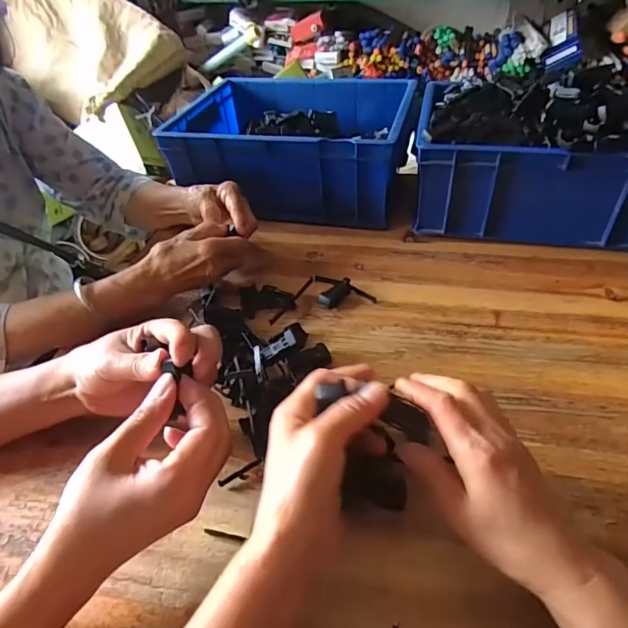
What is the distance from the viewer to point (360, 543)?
0.33 m

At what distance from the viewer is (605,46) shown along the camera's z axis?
151.1 centimetres

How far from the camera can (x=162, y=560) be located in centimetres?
33.3

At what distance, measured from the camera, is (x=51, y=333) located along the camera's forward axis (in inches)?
19.79

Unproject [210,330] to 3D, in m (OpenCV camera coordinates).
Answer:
(-0.083, 0.013, 0.367)

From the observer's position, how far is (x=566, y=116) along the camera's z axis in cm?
52.7

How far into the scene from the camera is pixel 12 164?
25.77 inches

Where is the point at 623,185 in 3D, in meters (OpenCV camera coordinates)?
(0.353, -0.146, 0.521)

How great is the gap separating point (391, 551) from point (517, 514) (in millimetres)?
114

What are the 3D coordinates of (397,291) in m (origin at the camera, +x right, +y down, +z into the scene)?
(0.099, -0.027, 0.545)

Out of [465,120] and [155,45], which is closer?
[465,120]

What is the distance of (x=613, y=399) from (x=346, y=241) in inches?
14.34

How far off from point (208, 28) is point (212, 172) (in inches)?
61.82

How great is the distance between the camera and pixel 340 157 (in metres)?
0.58

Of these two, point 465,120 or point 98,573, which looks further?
point 465,120

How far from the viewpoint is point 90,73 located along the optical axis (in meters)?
1.54

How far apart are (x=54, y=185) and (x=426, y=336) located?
2.015 ft

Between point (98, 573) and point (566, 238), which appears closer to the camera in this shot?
point (98, 573)

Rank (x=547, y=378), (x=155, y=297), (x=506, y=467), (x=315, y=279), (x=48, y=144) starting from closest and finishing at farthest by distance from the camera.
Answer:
(x=506, y=467), (x=547, y=378), (x=155, y=297), (x=315, y=279), (x=48, y=144)

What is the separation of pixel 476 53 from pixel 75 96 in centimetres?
141.3

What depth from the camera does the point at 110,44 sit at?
1561 mm

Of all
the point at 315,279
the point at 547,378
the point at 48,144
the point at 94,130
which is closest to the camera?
the point at 547,378

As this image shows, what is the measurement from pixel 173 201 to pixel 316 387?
44.9cm
